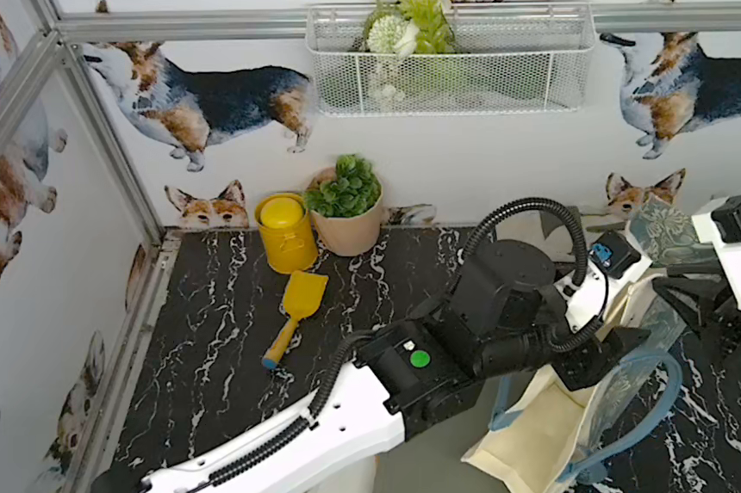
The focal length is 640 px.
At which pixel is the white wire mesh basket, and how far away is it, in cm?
(513, 58), 86.0 cm
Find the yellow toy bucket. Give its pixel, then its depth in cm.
(290, 249), 111.1 cm
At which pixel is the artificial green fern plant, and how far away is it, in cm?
(408, 39), 83.1 cm
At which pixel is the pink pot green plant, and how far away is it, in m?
(345, 200), 1.088 m
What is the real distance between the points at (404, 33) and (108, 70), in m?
0.508
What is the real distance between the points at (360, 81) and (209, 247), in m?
0.506
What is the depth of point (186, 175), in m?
1.173
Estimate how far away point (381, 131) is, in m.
1.121
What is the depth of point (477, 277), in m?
0.486
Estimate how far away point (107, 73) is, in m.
1.016
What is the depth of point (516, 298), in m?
0.489
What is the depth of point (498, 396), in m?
0.787
